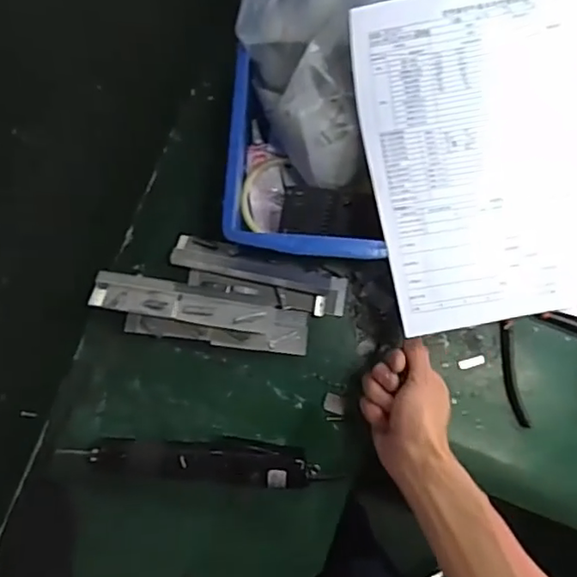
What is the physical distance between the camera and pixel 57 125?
0.658m

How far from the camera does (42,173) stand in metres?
0.642

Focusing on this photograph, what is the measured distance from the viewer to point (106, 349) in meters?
0.591

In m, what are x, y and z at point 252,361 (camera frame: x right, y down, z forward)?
(-0.036, 0.074, 0.592)

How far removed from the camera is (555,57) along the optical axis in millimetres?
512

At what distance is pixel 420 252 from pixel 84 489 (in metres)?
0.393

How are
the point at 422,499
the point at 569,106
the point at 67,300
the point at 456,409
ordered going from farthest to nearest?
the point at 67,300
the point at 456,409
the point at 569,106
the point at 422,499

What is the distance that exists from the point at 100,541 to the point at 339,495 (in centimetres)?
23.8

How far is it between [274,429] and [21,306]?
11.49 inches

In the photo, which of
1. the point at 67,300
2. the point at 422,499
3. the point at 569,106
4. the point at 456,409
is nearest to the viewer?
the point at 422,499

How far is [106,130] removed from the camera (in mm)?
693

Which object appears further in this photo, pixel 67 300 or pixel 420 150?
pixel 67 300

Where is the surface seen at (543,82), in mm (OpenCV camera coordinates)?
(226, -182, 519)

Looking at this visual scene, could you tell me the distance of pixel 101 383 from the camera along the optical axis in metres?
0.586

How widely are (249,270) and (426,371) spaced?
201 millimetres

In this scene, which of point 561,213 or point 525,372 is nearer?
point 561,213

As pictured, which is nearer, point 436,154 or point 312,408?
point 436,154

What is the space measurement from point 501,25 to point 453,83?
0.061 m

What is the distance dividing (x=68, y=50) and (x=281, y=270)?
1.173 feet

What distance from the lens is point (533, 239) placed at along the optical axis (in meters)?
0.525

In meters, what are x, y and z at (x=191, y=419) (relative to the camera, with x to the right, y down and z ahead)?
(-0.097, 0.131, 0.587)

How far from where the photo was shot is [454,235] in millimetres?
525

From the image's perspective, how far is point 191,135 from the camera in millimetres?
612
